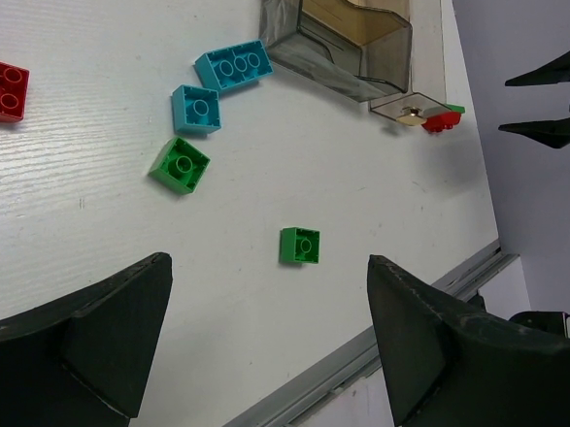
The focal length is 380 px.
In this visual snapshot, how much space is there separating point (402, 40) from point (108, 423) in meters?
0.45

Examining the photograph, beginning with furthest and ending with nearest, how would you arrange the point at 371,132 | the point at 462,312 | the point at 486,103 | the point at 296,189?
the point at 486,103 > the point at 371,132 > the point at 296,189 > the point at 462,312

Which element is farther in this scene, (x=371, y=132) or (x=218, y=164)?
(x=371, y=132)

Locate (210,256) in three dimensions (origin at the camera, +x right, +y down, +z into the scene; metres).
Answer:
(-0.062, 0.036, 0.318)

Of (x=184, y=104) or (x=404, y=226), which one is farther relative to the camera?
(x=404, y=226)

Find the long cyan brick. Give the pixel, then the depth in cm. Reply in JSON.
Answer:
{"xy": [234, 65], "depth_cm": 32.5}

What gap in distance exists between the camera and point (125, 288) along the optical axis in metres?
0.11

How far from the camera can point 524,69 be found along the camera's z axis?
64.5 cm

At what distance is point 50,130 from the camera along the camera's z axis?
0.25 meters

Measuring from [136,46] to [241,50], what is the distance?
8.9 centimetres

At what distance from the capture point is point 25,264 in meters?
0.23

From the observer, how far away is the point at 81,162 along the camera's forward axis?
26.1cm

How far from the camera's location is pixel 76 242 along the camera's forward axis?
0.836 ft

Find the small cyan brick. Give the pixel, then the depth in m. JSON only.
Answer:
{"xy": [196, 108], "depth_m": 0.308}

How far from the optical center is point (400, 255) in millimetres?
490

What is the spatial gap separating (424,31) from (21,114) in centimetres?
47.3

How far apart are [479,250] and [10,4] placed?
0.67 metres

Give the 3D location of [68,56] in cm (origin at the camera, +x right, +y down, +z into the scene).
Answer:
(-15.0, -10.9, 26.2)

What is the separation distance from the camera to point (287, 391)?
0.36 m

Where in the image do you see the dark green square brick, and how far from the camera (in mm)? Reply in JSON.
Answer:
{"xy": [180, 164], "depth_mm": 297}
